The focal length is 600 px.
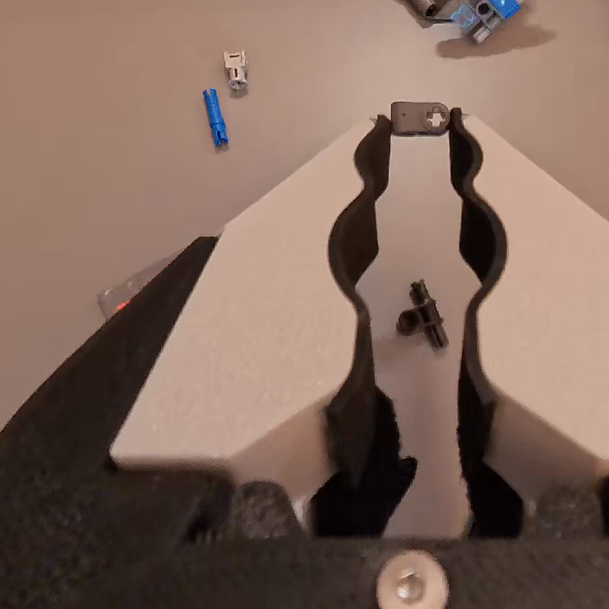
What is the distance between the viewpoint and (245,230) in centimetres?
9.8

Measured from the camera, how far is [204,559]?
0.195 ft

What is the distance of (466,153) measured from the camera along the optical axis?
11.3 centimetres

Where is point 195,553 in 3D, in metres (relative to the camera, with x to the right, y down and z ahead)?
(-0.008, 0.020, 0.060)

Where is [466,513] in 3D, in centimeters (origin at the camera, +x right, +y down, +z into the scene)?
(5.2, 6.2, 19.5)

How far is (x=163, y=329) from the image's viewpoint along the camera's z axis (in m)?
0.085

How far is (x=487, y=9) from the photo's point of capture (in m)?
0.220

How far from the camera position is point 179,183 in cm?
23.0

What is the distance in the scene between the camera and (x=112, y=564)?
0.065 m

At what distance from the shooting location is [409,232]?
8.49 inches

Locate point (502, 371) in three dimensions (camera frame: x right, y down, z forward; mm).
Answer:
(24, 8, 73)

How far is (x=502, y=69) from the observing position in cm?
22.6
